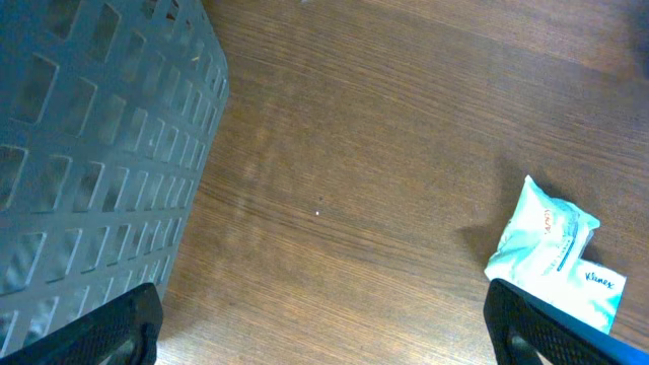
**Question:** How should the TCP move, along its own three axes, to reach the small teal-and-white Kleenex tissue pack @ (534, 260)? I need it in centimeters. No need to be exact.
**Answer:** The fingertips will meet the small teal-and-white Kleenex tissue pack @ (534, 260) after a gripper-frame move of 19 centimetres right, 12 centimetres down and 17 centimetres forward.

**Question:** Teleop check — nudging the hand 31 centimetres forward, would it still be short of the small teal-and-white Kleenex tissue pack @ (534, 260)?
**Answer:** No.

